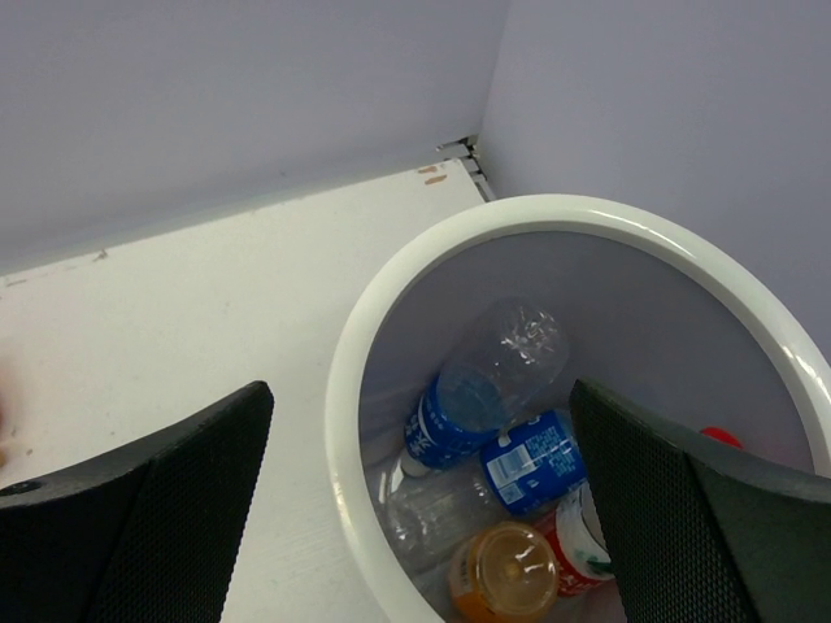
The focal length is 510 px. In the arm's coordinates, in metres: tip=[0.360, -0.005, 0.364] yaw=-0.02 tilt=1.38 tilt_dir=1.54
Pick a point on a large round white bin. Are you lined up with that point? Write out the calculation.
Large round white bin: at (668, 321)
Where the gripper would land, going straight down: (401, 528)
Error right in the picture: about 0.159 m
Error up in the picture: about 0.095 m
Picture right, in the arm's axes = (cos(yaw), sin(yaw)) = (cos(-0.02), sin(-0.02)) = (1.000, -0.020)
Picture up, in the arm's axes = (-sin(yaw), cos(yaw)) = (0.020, 1.000)
Move = error right * picture right + error up * picture up = 0.159 * (1.000, -0.020) + 0.095 * (0.020, 1.000) = (0.161, 0.092) m
Target = tip + move = (0.360, -0.005) + (0.161, 0.092) = (0.521, 0.087) m
Length of the move = sqrt(0.161^2 + 0.092^2) = 0.185 m
Lined up (within 0.02 m)? 0.185 >= 0.02, so no
